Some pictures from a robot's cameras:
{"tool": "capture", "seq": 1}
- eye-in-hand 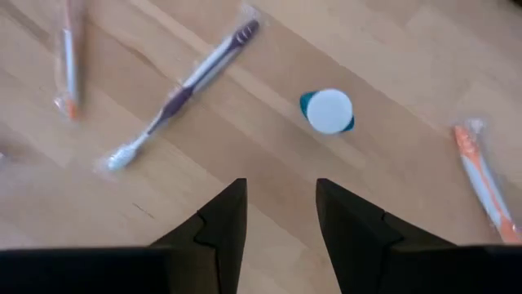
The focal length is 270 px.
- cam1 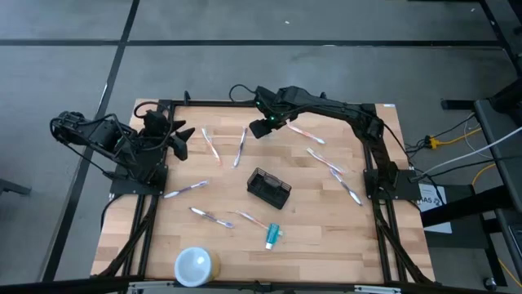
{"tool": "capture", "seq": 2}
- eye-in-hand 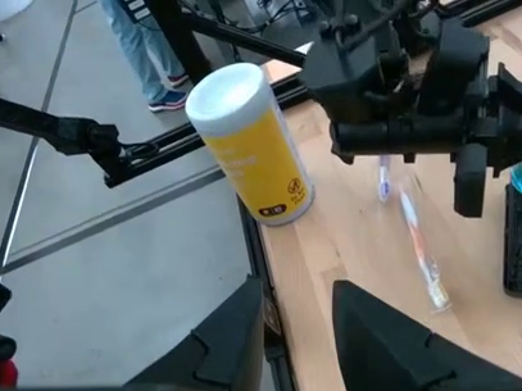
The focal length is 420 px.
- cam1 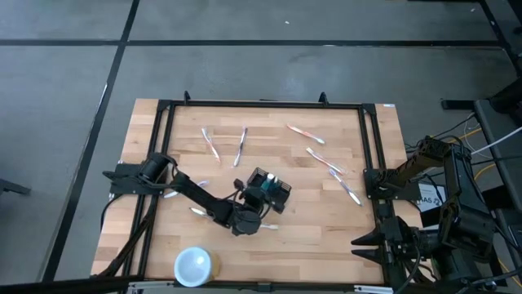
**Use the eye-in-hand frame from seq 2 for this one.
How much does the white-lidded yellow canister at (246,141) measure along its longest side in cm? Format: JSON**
{"answer_cm": 23.2}

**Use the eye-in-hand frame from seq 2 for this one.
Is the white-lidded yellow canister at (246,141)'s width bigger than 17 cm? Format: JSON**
{"answer": false}

